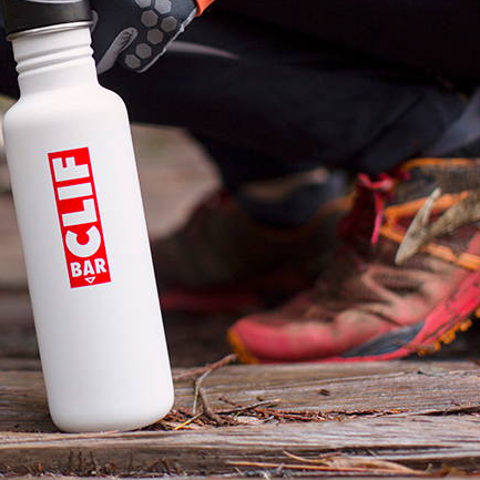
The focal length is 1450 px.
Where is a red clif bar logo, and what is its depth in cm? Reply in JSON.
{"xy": [79, 217], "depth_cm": 78.0}
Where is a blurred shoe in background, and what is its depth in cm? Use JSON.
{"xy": [249, 248], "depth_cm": 117.5}
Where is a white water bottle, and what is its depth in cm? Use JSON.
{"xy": [81, 215], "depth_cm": 78.0}
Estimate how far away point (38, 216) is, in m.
0.787
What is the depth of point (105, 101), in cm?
78.1
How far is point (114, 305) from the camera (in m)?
0.787
